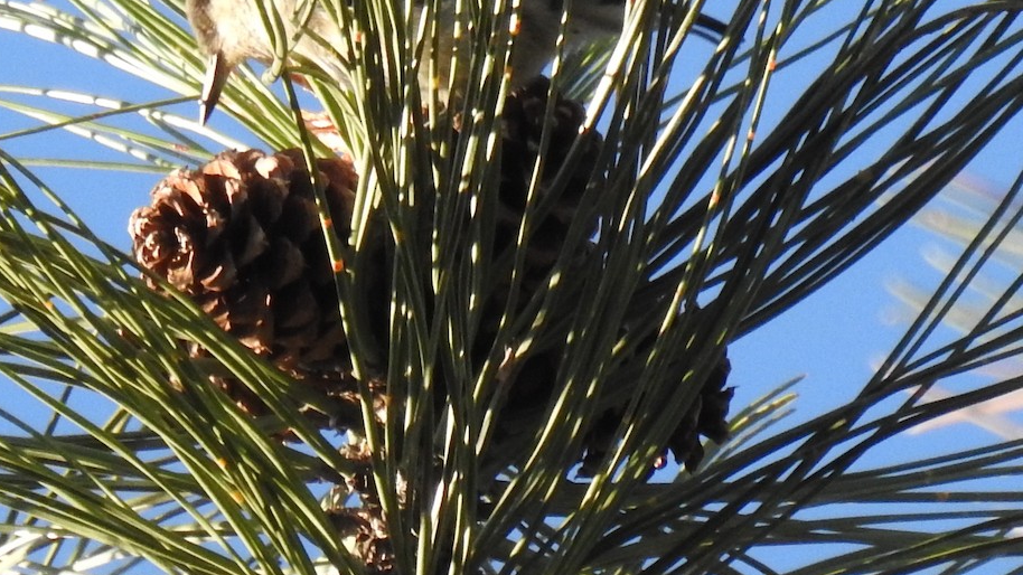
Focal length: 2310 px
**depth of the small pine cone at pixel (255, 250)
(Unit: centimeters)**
about 36.7 centimeters

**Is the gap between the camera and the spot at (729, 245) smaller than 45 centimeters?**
yes

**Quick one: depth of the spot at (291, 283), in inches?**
about 14.4 inches

